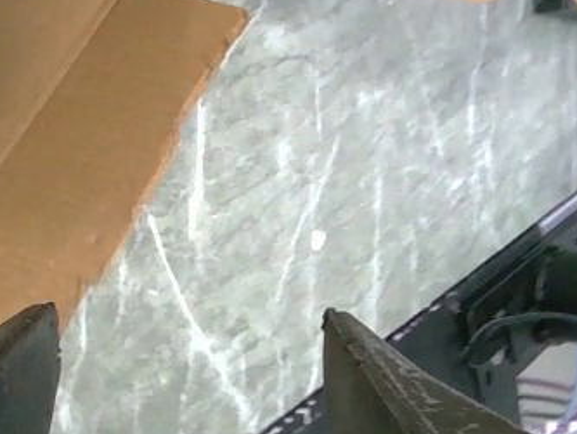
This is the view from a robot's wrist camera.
From the camera's viewpoint, is the surface at <546, 167> closer in than the surface at <434, 427>? (Y/N) N
From the camera's viewpoint, is the surface at <148, 39> closer in than the surface at <172, 315>? (Y/N) Y
From the camera's viewpoint, is the surface at <129, 70> closer in than the surface at <291, 266>? (Y/N) Y
Are the camera and the surface at <21, 132> separated by more than 10cm? (Y/N) Y
Tell me the distance between the surface at <291, 266> and the surface at <172, 315>. Measure in centimetres. Leave out the unit. 7.5
If you measured straight from the surface at <434, 427> to the surface at <148, 39> with a ruler, what would you get (centimetres)? Leave out the unit. 22.1
